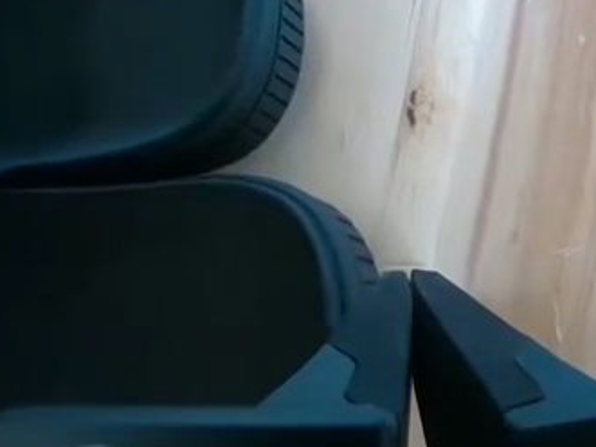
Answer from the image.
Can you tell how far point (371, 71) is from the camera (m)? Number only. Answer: 0.168
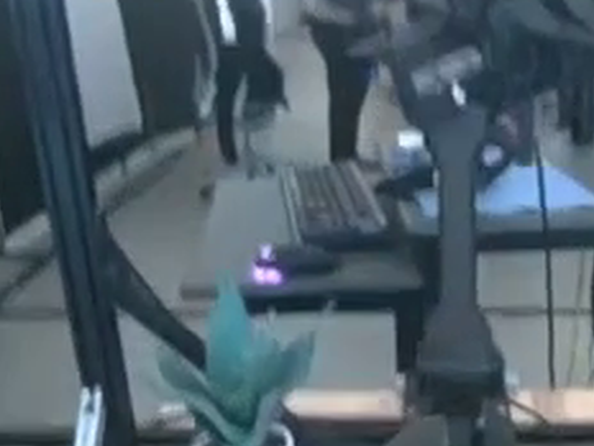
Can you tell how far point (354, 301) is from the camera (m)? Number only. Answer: 1.211
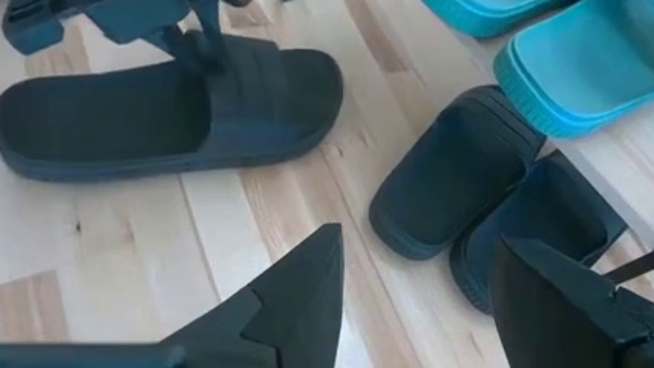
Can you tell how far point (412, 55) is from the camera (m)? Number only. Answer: 0.530
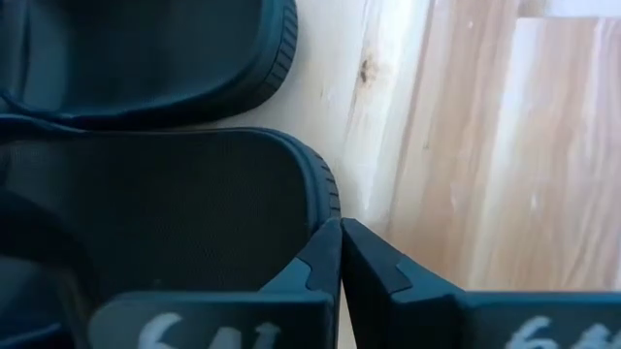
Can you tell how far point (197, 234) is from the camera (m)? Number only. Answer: 0.133
